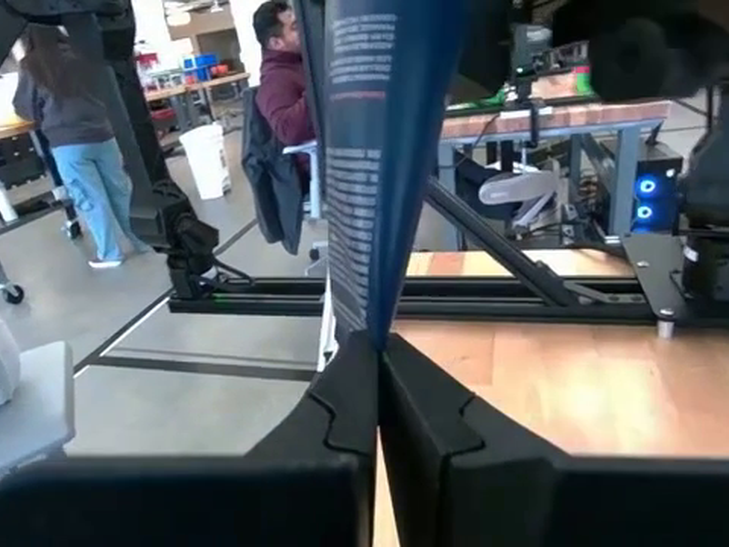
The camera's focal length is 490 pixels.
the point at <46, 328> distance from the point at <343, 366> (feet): 10
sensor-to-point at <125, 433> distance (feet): 6
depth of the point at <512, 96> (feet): 5
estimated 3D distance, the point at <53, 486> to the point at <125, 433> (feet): 6
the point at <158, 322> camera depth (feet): 8
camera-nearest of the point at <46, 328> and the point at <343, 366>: point at <343, 366>
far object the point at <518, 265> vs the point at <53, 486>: point at <518, 265>
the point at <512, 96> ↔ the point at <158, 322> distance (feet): 6
